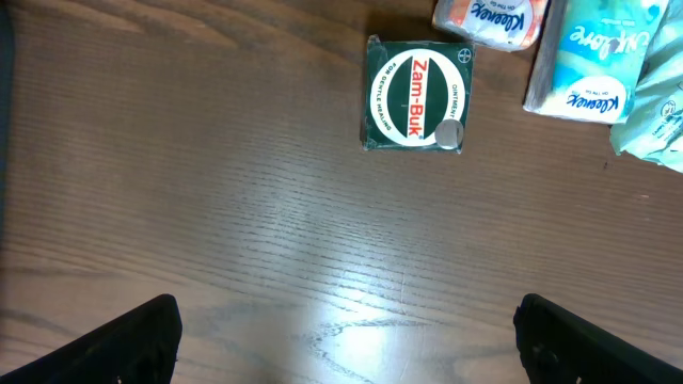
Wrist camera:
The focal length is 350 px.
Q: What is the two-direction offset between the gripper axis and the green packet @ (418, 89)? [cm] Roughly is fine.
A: Shift 4 centimetres to the right and 4 centimetres up.
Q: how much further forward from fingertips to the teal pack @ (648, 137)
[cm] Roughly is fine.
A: 12 centimetres from the fingertips.
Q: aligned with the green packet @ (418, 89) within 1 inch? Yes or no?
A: no
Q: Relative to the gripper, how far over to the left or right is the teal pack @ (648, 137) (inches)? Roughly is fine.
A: Roughly 7 inches to the right.
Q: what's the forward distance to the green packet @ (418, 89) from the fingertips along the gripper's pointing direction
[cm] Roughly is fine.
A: 13 centimetres along the approach axis.
